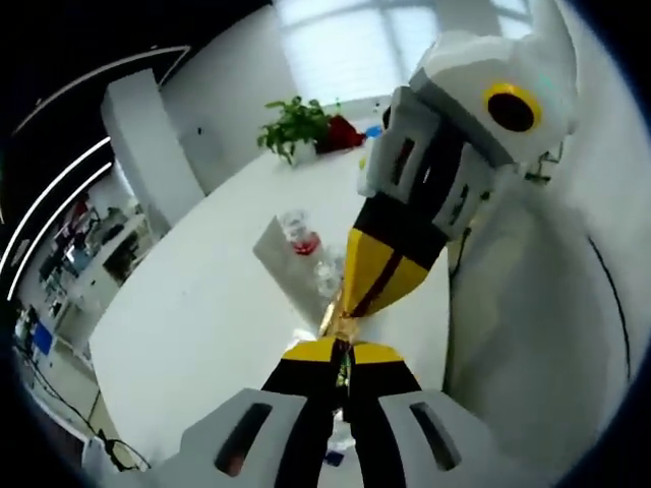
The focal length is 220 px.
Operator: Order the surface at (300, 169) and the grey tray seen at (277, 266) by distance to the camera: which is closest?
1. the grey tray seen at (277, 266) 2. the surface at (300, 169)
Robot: 1.
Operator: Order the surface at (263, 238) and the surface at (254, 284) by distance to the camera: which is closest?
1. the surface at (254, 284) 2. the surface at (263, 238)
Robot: 2.
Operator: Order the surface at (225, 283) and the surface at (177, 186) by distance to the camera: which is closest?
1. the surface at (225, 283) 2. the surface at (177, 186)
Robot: 1.
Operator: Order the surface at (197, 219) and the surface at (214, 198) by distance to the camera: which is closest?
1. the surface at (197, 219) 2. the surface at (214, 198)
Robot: 1.
